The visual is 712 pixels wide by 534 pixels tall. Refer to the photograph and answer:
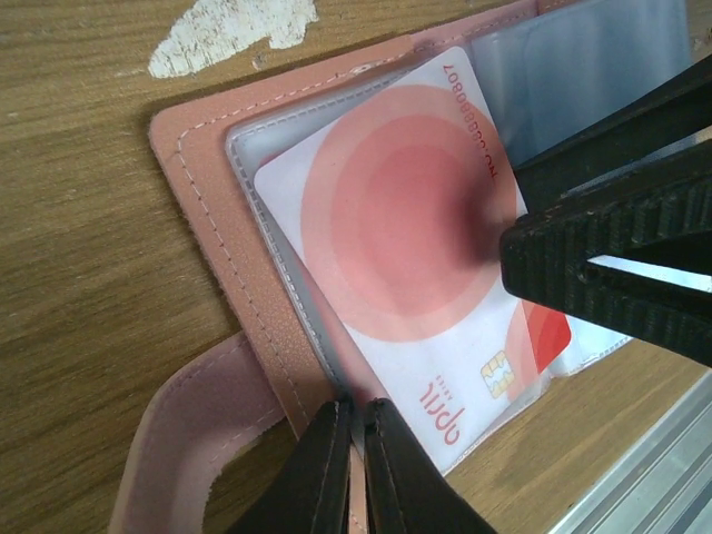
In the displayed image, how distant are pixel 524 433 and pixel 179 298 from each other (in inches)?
4.43

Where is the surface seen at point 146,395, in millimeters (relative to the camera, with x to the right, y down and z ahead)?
(-38, 23, 79)

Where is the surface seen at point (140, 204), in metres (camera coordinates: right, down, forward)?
(-0.037, -0.012, 0.075)

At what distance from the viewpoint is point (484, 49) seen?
103mm

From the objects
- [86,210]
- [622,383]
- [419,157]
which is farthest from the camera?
[622,383]

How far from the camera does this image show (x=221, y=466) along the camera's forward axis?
87mm

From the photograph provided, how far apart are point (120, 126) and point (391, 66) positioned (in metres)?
0.056

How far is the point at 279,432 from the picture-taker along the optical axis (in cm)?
9.3

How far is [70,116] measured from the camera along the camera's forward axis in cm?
6.8

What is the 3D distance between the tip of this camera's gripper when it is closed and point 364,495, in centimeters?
1.7

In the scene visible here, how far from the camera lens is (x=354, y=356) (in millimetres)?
92

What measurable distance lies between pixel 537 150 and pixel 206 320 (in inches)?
3.57

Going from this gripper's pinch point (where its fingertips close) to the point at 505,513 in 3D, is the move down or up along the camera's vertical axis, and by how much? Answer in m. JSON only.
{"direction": "down", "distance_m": 0.043}

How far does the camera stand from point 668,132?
0.301ft

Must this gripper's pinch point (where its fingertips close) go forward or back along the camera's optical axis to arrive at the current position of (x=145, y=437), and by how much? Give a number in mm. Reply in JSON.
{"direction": "back", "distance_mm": 17}

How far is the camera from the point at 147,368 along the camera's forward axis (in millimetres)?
79

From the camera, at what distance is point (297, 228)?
0.273 feet

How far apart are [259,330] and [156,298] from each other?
0.019m

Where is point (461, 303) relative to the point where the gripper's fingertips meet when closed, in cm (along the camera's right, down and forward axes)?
(2.4, -2.7, 0.8)

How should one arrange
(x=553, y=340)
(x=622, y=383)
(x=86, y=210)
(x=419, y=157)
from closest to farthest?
(x=86, y=210), (x=419, y=157), (x=553, y=340), (x=622, y=383)

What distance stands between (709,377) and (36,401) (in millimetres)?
256

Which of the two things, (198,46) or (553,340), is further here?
(553,340)

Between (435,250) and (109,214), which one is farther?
(435,250)

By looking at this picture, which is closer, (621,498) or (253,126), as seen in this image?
(253,126)

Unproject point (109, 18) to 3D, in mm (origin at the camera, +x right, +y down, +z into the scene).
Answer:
(-39, -41, 69)

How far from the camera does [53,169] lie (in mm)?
68

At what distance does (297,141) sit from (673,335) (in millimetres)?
80
